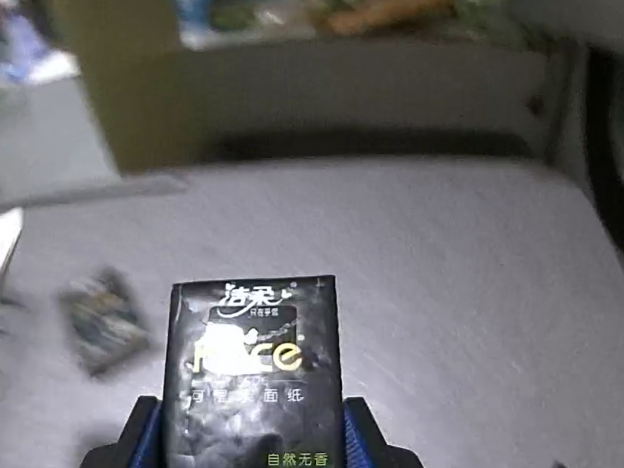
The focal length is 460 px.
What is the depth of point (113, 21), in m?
0.49
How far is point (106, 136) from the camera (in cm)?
50.7
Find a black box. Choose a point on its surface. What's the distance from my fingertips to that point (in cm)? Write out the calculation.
Where the fingertips would meet: at (251, 416), depth ≈ 12.9 cm
Black box: at (254, 399), depth ≈ 11.4 cm
Forward = object depth - fingertip depth = 11.4 - 12.9 = -1.5 cm
Right of the fingertips ≈ 0.1 cm
Down from the fingertips ≈ -0.9 cm
Distance = √(forward² + right² + down²) = √((-1.5)² + 0.1² + (-0.9)²) = 1.8 cm
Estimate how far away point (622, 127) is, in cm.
53.4
